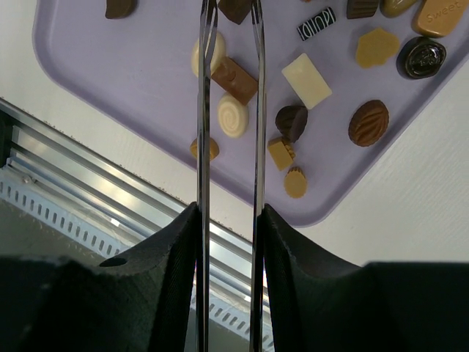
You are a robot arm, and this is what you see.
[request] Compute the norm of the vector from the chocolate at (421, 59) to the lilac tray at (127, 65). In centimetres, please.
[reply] 22.8 cm
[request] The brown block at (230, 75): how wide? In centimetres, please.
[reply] 2.1 cm
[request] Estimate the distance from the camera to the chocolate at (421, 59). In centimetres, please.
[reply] 18.9 cm
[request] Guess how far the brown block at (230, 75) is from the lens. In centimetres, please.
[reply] 22.3 cm
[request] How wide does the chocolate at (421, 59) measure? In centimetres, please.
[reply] 2.7 cm
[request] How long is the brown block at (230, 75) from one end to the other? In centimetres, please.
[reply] 3.5 cm
